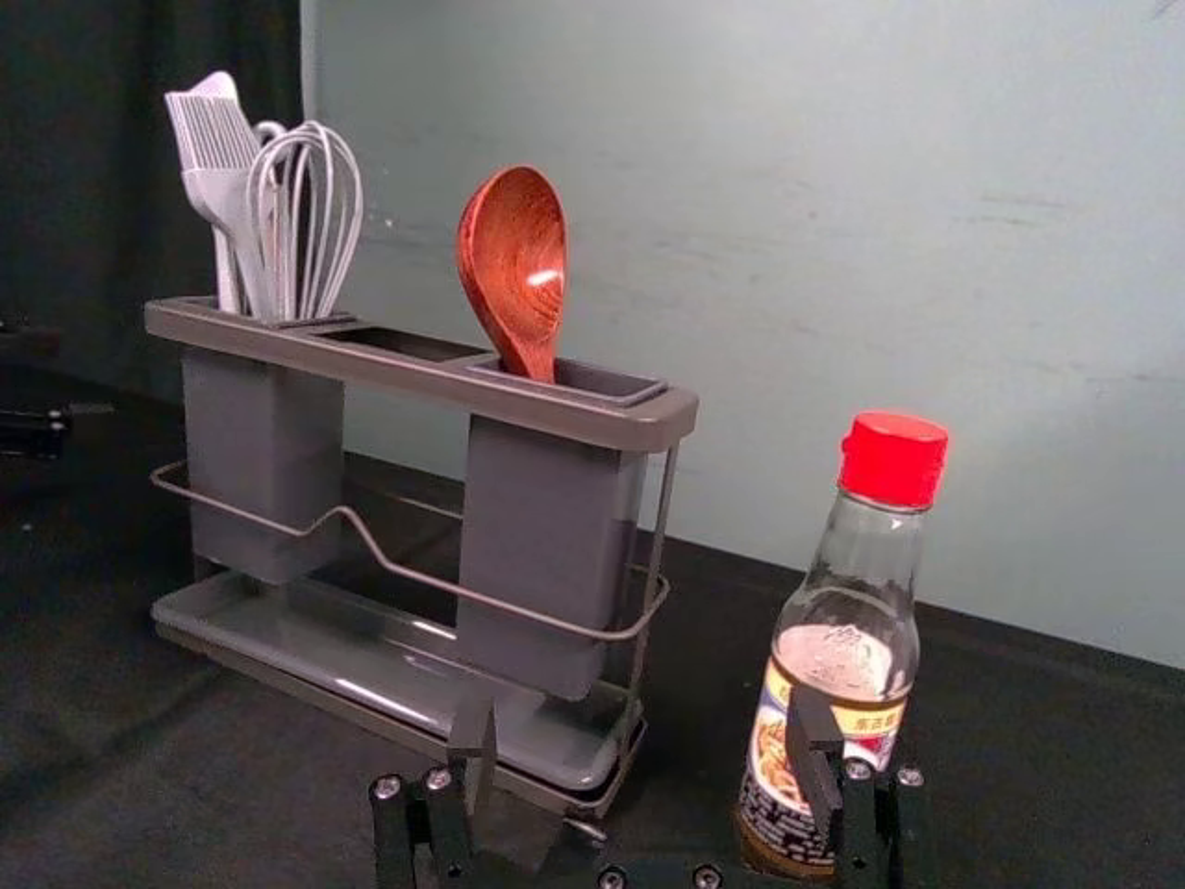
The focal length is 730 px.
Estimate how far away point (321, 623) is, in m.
0.362
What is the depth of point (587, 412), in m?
0.234
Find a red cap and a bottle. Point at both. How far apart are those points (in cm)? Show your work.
Red cap: at (895, 452), depth ≈ 21.1 cm
Bottle: at (845, 638), depth ≈ 22.1 cm
Offset across the image ≈ 5.8 cm
Depth offset = 22.1 - 21.1 = 1.0 cm
Distance = √(offset across the image² + depth offset²) = √(5.8² + 1.0²) = 5.9 cm
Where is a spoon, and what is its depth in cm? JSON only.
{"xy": [511, 250], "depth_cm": 27.4}
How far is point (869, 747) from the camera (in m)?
0.228
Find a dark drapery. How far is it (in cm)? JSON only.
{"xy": [100, 232], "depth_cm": 78.6}
